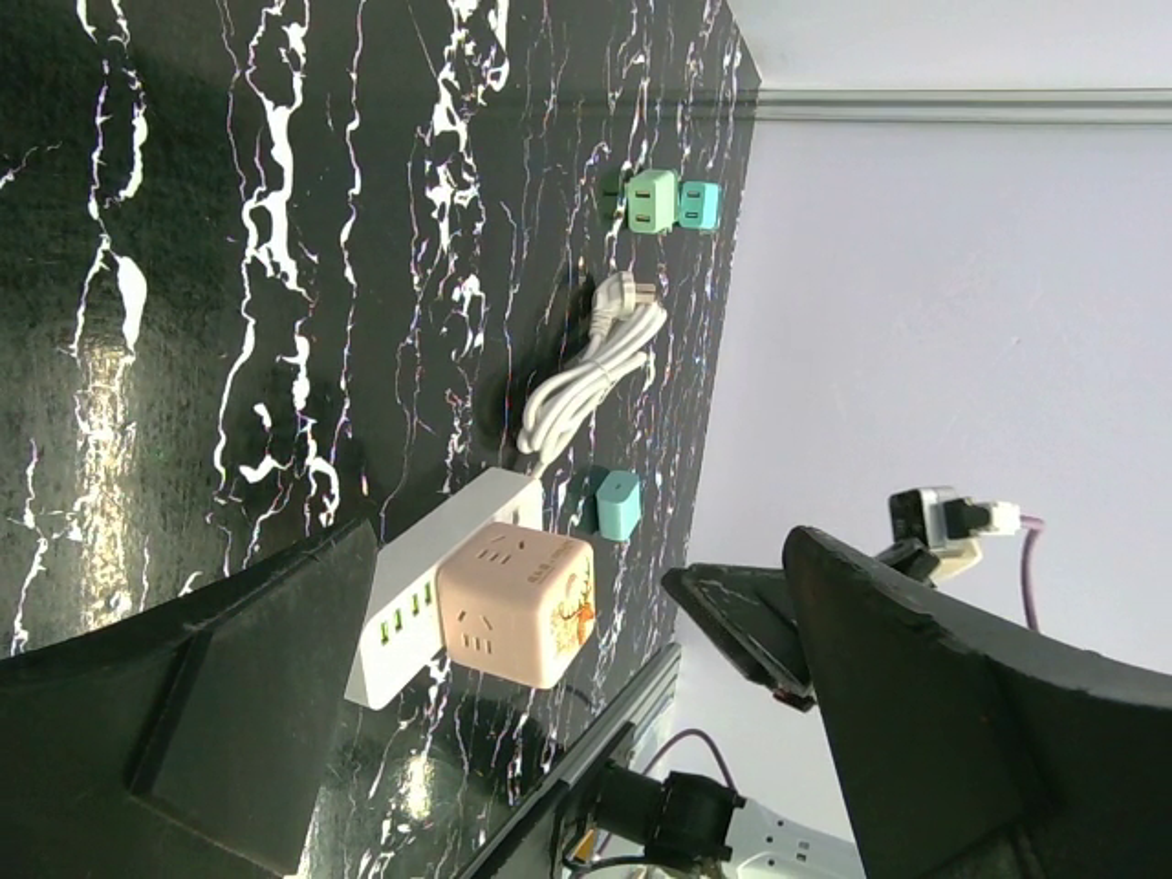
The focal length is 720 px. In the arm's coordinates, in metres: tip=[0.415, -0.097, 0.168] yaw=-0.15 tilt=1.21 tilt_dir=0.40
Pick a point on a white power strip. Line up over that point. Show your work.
White power strip: pixel (400, 640)
Going straight down, the gripper lands at: (95, 431)
Error right in the image ≈ 0.091 m
Error up in the image ≈ -0.123 m
Image right, in the arm's axes = (cos(yaw), sin(yaw)) = (cos(-0.15), sin(-0.15)) = (0.989, -0.149)
Image up, in the arm's axes = (-sin(yaw), cos(yaw)) = (0.149, 0.989)
Move = error right × image right + error up × image up = 0.091 × (0.989, -0.149) + (-0.123) × (0.149, 0.989) = (0.072, -0.135) m
New position = tip + move = (0.415, -0.097) + (0.072, -0.135) = (0.487, -0.232) m
Length of the move = √(0.072² + (-0.135)²) = 0.153 m
Lined up before moving (within 0.02 m)? 0.153 ≥ 0.02, so no
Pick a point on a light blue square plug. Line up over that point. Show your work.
Light blue square plug: pixel (619, 493)
Going straight down, the gripper lands at: (95, 431)
Error right in the image ≈ 0.385 m
Error up in the image ≈ -0.170 m
Image right, in the arm's axes = (cos(yaw), sin(yaw)) = (cos(-0.15), sin(-0.15)) = (0.989, -0.149)
Image up, in the arm's axes = (-sin(yaw), cos(yaw)) = (0.149, 0.989)
Move = error right × image right + error up × image up = 0.385 × (0.989, -0.149) + (-0.170) × (0.149, 0.989) = (0.355, -0.225) m
New position = tip + move = (0.415, -0.097) + (0.355, -0.225) = (0.770, -0.322) m
Length of the move = √(0.355² + (-0.225)²) = 0.420 m
Lined up before moving (within 0.02 m)? 0.420 ≥ 0.02, so no
